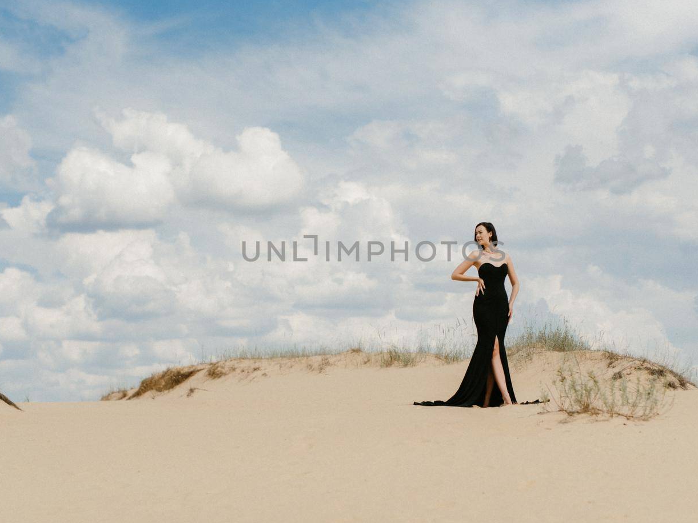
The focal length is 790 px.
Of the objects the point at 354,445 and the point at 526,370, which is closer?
the point at 354,445

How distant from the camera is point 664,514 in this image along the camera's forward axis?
598cm

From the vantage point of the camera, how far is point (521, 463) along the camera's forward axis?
7504mm

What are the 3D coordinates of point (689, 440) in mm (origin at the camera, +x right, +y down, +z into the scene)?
(3545, 1870, 8128)

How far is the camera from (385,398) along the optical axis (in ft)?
47.8

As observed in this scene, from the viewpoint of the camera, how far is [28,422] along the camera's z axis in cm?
1160

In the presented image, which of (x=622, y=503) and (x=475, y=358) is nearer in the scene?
(x=622, y=503)

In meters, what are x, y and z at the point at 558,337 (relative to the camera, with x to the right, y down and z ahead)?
(4.55, 1.65, 17.01)

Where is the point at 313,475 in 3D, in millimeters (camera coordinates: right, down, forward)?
(-338, 2057, 7599)

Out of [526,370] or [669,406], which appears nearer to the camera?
[669,406]

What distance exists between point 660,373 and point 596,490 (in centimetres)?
820

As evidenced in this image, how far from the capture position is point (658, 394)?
12.8 m

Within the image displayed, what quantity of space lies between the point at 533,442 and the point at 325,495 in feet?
8.27

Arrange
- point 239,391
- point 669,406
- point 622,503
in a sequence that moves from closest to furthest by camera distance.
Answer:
point 622,503
point 669,406
point 239,391

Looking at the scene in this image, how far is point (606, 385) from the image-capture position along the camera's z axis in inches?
523

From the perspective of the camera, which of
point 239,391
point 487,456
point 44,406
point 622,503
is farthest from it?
point 239,391

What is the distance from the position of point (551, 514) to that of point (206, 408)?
7613 millimetres

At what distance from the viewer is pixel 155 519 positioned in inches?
263

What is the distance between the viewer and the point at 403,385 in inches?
620

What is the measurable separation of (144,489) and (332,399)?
7.65m

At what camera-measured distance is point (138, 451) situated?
9277 millimetres

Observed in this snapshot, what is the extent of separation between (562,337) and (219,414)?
8475 millimetres

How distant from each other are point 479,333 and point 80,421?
237 inches
